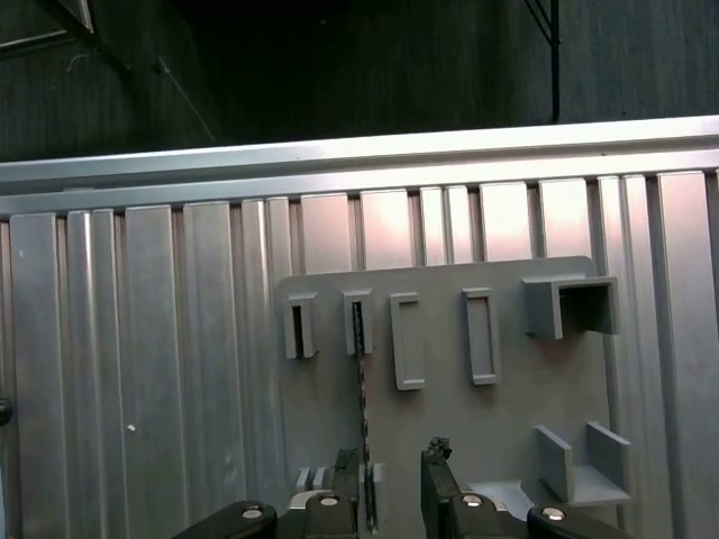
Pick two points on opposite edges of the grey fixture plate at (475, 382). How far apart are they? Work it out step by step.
Real size ≈ 20.8 cm
Edge pixels: (284, 411), (606, 388)
Size in the image = √((606 - 284)² + (411 - 388)²) = 323 px
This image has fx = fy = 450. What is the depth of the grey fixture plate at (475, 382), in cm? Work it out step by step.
Distance = focal length · real size / size in the image = 450 · 20.8 / 323 = 29.0 cm
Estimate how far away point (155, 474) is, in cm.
29.1
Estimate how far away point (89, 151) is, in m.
1.128
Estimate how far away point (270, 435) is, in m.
0.290
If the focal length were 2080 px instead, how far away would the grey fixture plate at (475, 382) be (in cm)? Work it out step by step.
Distance = focal length · real size / size in the image = 2080 · 20.8 / 323 = 133.9 cm
